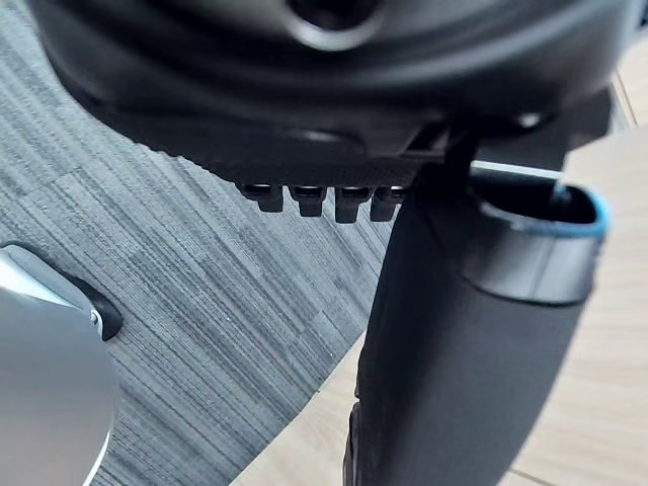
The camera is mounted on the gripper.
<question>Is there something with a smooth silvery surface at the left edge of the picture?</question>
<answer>Yes, a smooth silvery object with a curved edge is partly visible on the left.</answer>
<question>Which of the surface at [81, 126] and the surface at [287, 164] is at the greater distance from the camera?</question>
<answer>The surface at [81, 126]</answer>
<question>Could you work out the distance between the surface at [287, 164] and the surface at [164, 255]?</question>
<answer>56.7 cm</answer>
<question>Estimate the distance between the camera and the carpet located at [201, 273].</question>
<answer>57.1 cm</answer>
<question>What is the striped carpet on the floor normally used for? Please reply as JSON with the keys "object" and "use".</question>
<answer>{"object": "carpet", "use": "covering a floor to make it softer and quieter to walk on"}</answer>
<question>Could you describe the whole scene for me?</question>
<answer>Large black equipment parts fill the top and right of the view, with a row of small black tabs hanging below the upper one. Behind them is a floor with grey striped carpet and a pale, wood-look surface. A smooth silvery object with a curved edge comes in from the left.</answer>
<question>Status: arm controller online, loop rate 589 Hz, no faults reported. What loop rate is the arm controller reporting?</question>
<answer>The arm controller is reporting a loop rate of 589 Hz.</answer>
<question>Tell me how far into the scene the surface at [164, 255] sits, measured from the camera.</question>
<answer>54.4 cm</answer>
